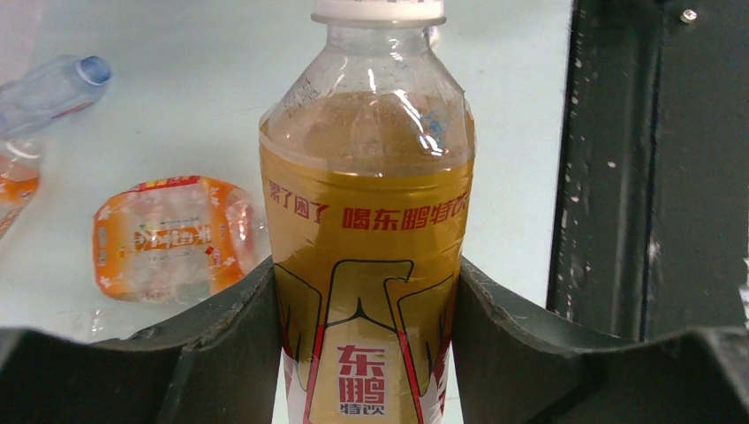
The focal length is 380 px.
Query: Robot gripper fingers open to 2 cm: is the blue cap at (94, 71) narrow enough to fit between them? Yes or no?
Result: No.
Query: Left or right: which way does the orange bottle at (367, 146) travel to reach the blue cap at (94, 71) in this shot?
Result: Left.
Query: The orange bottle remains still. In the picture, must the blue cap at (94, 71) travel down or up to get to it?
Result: Down.
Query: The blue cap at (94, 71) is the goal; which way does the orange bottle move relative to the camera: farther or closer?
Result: Farther.
